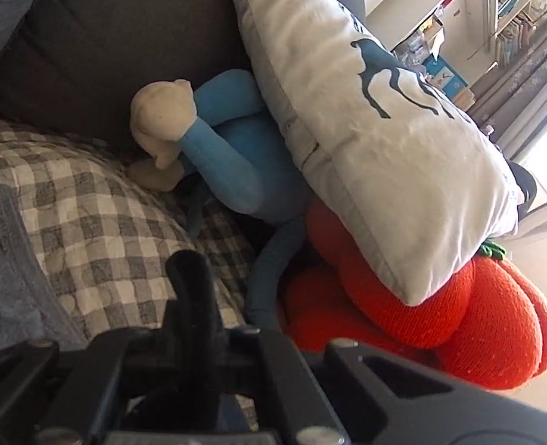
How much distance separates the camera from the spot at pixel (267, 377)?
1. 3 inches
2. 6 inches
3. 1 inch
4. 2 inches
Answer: 1.
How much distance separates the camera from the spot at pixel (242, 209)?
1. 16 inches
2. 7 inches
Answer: 1.
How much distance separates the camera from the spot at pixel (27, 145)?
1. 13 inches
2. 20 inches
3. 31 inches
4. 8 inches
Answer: 1.
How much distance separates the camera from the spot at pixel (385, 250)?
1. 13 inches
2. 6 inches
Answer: 1.
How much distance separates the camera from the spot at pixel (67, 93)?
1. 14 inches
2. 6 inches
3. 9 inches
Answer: 1.
